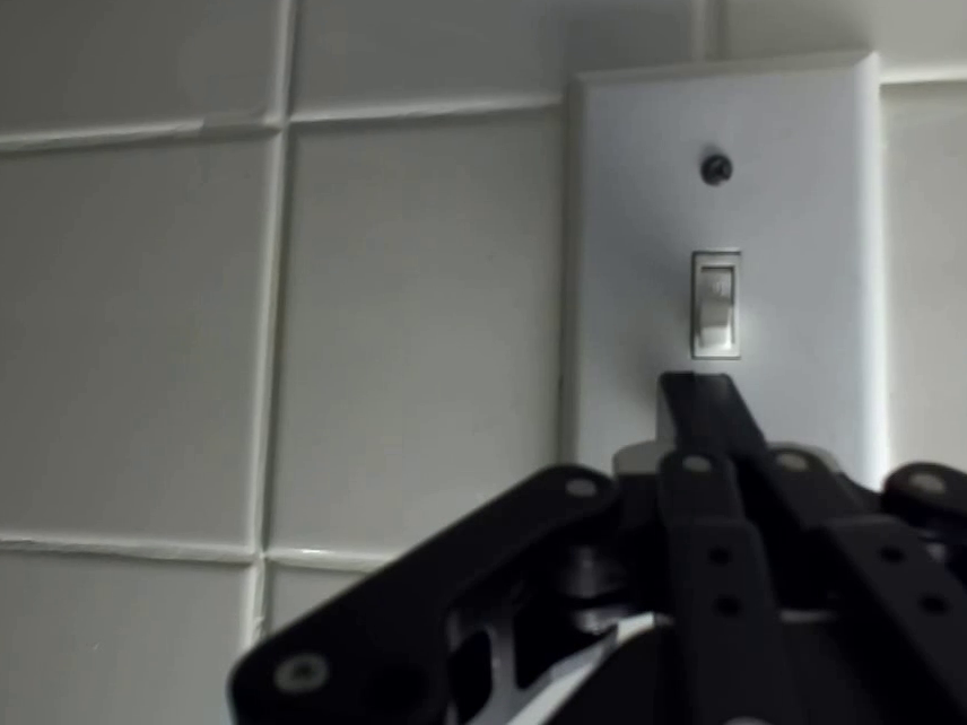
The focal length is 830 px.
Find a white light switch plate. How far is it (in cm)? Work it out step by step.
Location: (780, 113)
Edge pixels: (568, 268), (880, 268)
Size in the image = 880 - 568 = 312 px
Physical size: about 6.7 cm
Depth = focal length * physical size / size in the image = 830 * 6.7 / 312 = 17.8 cm
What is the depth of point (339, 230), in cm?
21.0
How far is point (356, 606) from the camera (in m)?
0.095
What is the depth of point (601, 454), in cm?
18.2
